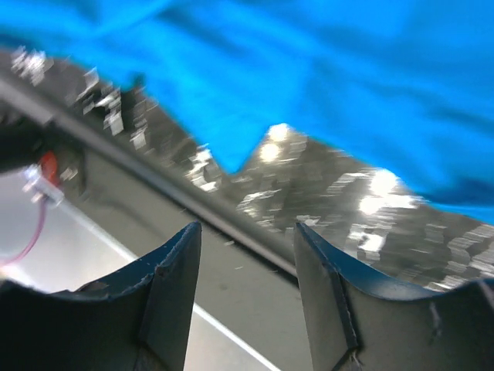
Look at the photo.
Question: For the fabric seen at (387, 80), what's the left/right correction for the gripper? Tell me briefly.
Answer: For the fabric: 0.083 m right.

Question: What is the remaining forward travel for the fingers to reach the fabric? Tell me briefly.
Answer: 0.081 m in the pointing direction.

